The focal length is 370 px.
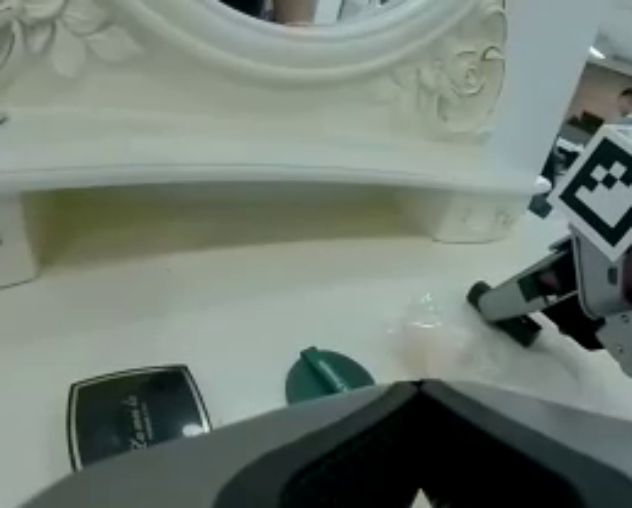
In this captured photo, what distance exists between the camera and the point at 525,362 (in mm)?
271

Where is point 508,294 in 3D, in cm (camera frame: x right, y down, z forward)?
(14.9, 3.5, 26.5)

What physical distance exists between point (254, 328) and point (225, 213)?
156 mm

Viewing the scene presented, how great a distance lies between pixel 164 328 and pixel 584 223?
28.0 cm

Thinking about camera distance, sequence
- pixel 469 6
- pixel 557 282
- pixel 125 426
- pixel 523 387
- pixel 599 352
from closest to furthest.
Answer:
pixel 125 426
pixel 557 282
pixel 523 387
pixel 599 352
pixel 469 6

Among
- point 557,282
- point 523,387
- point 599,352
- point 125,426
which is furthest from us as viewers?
point 599,352

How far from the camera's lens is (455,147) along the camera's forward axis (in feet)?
1.568

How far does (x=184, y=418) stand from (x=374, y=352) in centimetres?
13.6

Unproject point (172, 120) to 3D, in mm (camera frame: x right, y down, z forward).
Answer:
(-136, -118, 327)

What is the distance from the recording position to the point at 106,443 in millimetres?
161

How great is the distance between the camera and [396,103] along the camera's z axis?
41.2 centimetres

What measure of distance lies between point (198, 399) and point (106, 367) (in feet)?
0.221

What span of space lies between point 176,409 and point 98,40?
0.285m

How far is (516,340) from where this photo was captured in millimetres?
292

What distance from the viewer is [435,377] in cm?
25.1

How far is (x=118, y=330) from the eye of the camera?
238mm

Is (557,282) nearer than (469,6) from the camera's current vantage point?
Yes

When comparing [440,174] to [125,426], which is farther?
[440,174]

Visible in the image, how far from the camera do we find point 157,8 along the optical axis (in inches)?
10.23

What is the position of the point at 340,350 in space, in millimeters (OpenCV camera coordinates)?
(16, 68, 261)

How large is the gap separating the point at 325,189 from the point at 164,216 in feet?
0.593

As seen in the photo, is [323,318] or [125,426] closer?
[125,426]

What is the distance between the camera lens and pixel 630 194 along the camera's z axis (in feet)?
0.531
